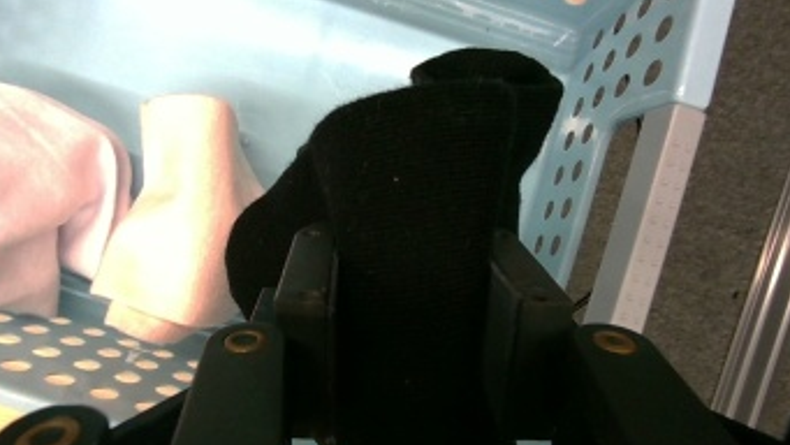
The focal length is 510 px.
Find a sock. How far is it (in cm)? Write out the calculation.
Position in the image: (163, 283)
Edge pixels: (152, 339), (219, 100)
Span in the image = √((219 − 152)² + (339 − 100)²) = 248 px
Physical span ≈ 8.6 cm
Distance from the camera = focal length × physical span ÷ span in the image = 510 × 8.6 ÷ 248 = 17.7 cm
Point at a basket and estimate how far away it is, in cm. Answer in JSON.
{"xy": [288, 33], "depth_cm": 23.1}
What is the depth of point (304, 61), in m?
0.231
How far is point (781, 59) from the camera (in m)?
0.891
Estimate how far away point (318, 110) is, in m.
0.231
